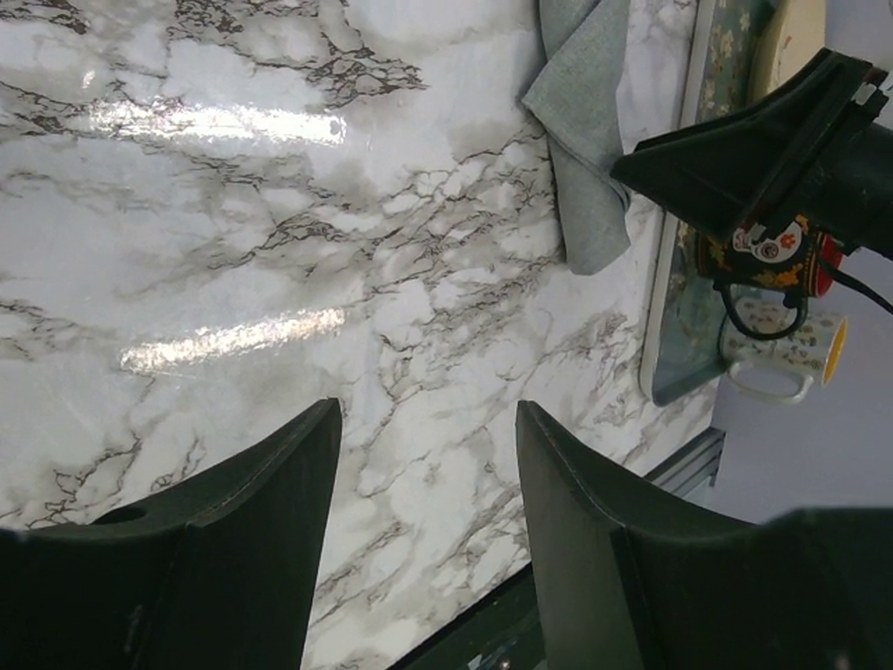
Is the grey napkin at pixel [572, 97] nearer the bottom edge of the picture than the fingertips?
No.
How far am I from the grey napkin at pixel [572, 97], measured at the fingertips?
About 26.1 cm from the grey napkin at pixel [572, 97].
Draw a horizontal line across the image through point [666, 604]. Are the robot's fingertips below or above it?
In the image, the robot's fingertips are above point [666, 604].
